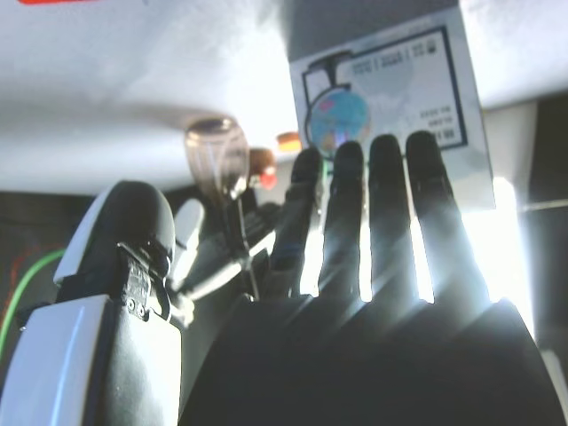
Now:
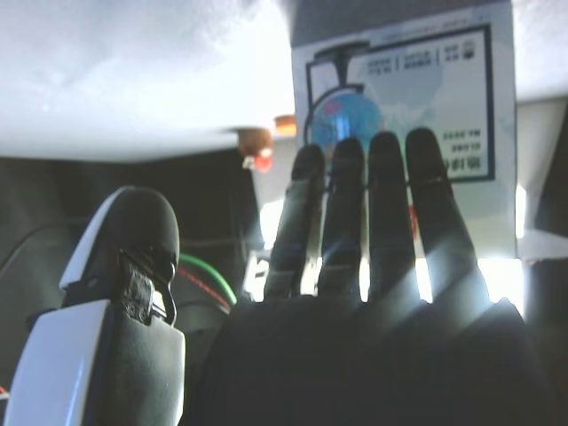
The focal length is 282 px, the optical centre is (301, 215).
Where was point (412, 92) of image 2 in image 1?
[390, 84]
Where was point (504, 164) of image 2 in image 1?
[474, 131]
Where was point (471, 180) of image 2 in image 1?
[449, 148]
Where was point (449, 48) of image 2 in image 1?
[416, 47]
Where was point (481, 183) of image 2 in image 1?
[457, 149]
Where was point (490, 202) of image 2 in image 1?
[467, 164]
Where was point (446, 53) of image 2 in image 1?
[414, 51]
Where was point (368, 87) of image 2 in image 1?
[355, 85]
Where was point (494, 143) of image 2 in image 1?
[463, 115]
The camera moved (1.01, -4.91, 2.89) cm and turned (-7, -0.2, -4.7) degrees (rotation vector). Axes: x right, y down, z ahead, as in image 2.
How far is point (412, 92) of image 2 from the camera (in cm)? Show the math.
Same point in image 1: (390, 84)
Lens distortion: small
With the camera's turn undone = (390, 84) rotated by (7, 0.2, 4.7) degrees = (410, 48)
Shift in y = 48 - 92 = -44 px
Pixels from centre = 48 - 215 = -167 px
Depth = (focal length × move down - pixels from centre × move ahead) / shift = (282 × (-4.91) - (-167) × 2.89) / (-44) = (-1384.62 - (-482.63)) / (-44) = -901.99 / (-44) = 20.5 cm
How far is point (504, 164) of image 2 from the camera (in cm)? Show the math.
Same point in image 1: (474, 131)
Lens distortion: too large to triangulate
Depth ≈ 18.6 cm
